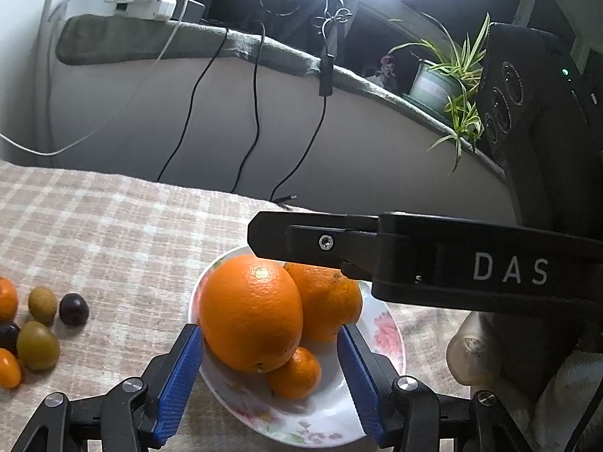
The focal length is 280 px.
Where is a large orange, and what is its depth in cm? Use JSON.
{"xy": [250, 312], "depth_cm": 14.3}
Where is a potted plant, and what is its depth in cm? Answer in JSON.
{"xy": [447, 83], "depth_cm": 40.5}
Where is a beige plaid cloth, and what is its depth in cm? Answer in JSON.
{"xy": [122, 241], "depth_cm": 23.7}
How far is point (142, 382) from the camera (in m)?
0.07
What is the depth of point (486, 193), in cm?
55.0
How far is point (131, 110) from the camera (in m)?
0.37
